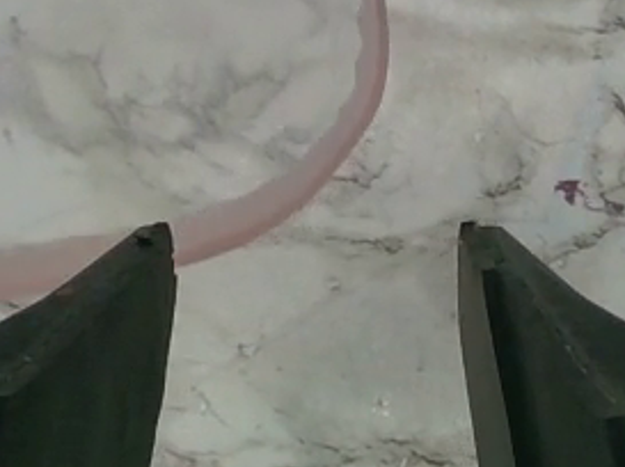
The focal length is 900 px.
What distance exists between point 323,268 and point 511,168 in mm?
83

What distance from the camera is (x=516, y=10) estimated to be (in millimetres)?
327

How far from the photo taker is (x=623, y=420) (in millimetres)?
72

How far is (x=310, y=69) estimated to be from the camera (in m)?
0.359

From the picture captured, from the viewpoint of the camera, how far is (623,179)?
0.312m

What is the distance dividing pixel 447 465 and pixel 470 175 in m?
0.106

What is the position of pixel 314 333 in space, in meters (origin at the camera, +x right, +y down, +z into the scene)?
(0.001, 0.038, 0.357)

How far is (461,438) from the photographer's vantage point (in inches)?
13.13

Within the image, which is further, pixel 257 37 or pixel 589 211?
pixel 257 37

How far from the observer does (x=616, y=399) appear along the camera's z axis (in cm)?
7.8

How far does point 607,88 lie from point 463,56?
55 millimetres

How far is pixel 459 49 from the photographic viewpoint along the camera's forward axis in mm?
336

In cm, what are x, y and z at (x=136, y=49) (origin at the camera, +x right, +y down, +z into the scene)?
(-7.7, -8.1, 39.2)

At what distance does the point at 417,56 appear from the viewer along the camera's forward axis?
342mm

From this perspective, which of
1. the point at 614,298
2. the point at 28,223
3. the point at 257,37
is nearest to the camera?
the point at 614,298

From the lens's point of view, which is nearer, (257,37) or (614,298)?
(614,298)

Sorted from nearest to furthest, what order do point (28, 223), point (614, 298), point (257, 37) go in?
point (614, 298) → point (257, 37) → point (28, 223)

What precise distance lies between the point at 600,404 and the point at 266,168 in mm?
294

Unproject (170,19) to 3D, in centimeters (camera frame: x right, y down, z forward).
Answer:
(-6.2, -9.3, 38.6)

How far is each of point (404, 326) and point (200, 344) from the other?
0.087 metres

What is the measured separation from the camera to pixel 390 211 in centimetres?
34.5

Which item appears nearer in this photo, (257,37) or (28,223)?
(257,37)

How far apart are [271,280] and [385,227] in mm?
52
